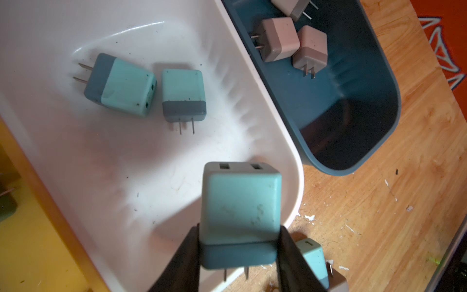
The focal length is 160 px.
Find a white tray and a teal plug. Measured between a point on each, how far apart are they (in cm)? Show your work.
White tray: at (115, 163), depth ≈ 16.1 cm
Teal plug: at (120, 85), depth ≈ 14.6 cm
Difference across the image ≈ 6.9 cm
Depth difference = 16.1 - 14.6 = 1.5 cm
Total distance = √(difference across the image² + depth difference²) = √(6.9² + 1.5²) = 7.1 cm
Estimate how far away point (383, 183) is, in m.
0.272
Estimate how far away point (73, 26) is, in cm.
14.2
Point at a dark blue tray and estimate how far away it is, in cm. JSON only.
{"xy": [339, 111], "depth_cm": 25.4}
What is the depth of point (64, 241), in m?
0.096
